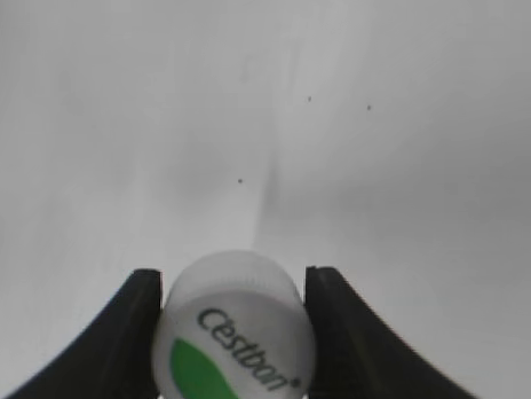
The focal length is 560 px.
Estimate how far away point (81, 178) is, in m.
0.137
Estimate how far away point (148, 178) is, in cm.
13.6
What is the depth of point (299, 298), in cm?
10.6
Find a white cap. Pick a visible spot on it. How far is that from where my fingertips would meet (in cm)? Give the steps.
Where the fingertips would meet: pixel (235, 311), depth ≈ 12.1 cm
White cap: pixel (234, 357), depth ≈ 10.1 cm
Forward = object depth − fingertip depth = 10.1 − 12.1 = -2.0 cm
Right of the fingertips ≈ 0.0 cm
Down from the fingertips ≈ 0.4 cm
Distance = √(forward² + right² + down²) = √((-2.0)² + 0.0² + 0.4²) = 2.0 cm
